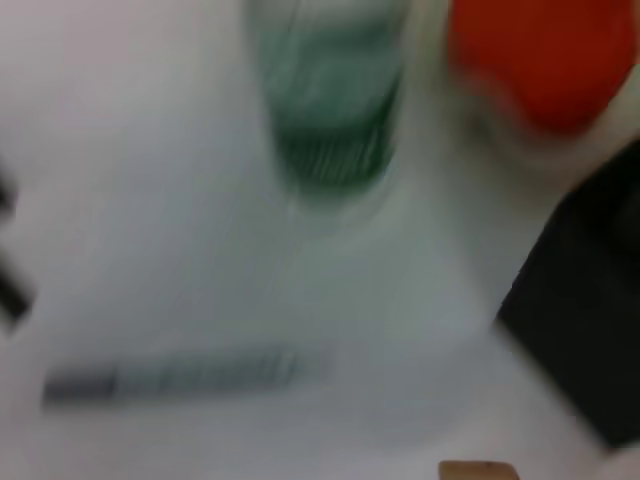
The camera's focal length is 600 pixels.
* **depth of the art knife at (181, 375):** 27.1 cm
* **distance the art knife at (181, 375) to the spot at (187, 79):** 15.7 cm
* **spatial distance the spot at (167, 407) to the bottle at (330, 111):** 14.6 cm
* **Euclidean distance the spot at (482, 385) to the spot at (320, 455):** 7.5 cm
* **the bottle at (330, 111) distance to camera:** 23.8 cm
